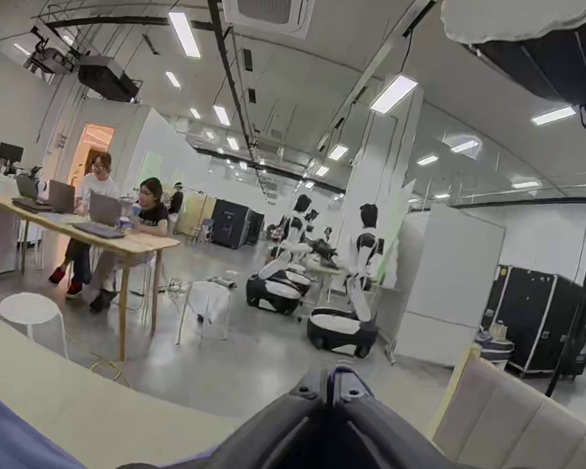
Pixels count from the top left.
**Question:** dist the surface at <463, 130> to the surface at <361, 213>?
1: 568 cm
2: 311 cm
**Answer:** 1

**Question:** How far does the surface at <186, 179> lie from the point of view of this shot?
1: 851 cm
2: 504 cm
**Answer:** 1

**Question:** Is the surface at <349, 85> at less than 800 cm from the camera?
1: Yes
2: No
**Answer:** 1

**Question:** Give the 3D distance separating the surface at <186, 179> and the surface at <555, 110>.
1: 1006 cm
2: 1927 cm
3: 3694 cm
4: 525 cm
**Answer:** 1

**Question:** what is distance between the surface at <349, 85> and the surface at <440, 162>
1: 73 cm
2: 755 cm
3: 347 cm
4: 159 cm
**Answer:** 3

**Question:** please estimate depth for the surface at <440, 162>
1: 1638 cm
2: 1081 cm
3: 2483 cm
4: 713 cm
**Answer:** 4

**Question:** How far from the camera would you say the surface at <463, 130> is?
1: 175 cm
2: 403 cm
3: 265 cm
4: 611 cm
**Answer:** 4

